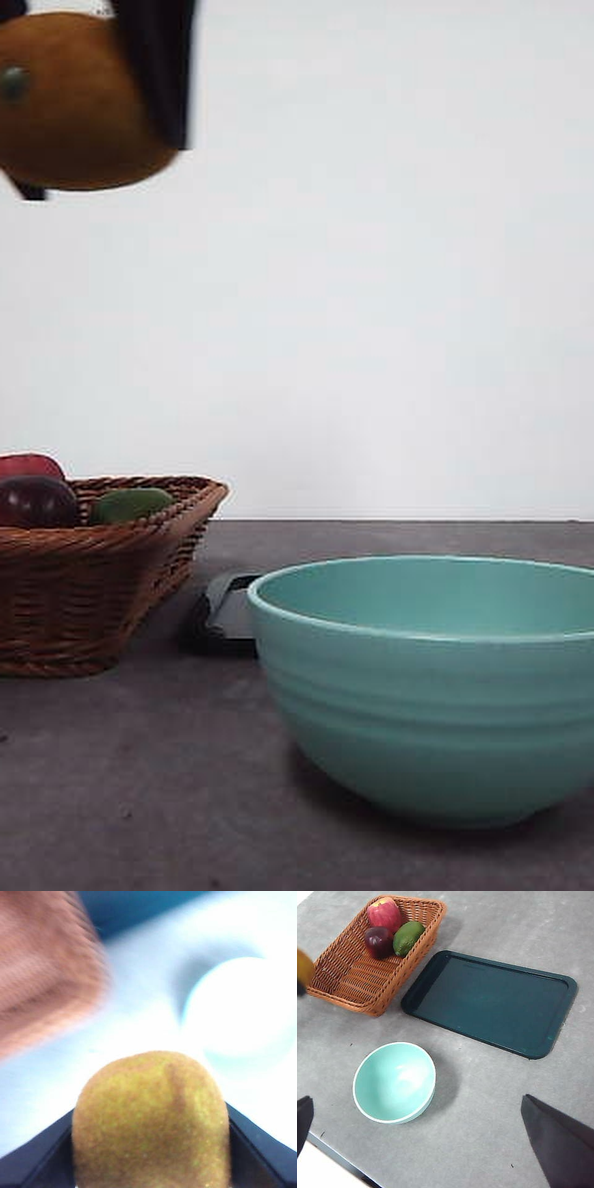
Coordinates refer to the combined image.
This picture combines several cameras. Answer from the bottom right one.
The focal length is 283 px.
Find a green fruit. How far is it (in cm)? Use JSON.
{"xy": [409, 937], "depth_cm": 54.3}
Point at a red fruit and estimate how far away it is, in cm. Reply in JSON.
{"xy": [385, 912], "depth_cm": 58.1}
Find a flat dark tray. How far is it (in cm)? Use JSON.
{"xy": [491, 1002], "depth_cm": 48.3}
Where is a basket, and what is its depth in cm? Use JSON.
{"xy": [357, 974], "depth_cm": 60.1}
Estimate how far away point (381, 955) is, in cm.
58.0
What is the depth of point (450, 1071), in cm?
43.8
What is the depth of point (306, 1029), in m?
0.564
